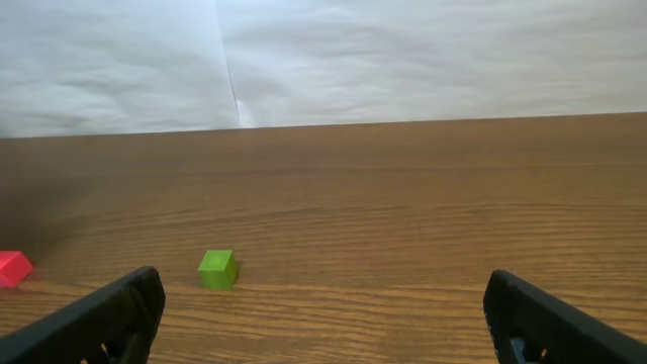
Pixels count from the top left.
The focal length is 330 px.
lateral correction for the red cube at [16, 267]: left
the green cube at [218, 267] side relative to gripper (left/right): left
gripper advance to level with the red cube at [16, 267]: 15.0 cm
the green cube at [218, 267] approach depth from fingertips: 14.0 cm
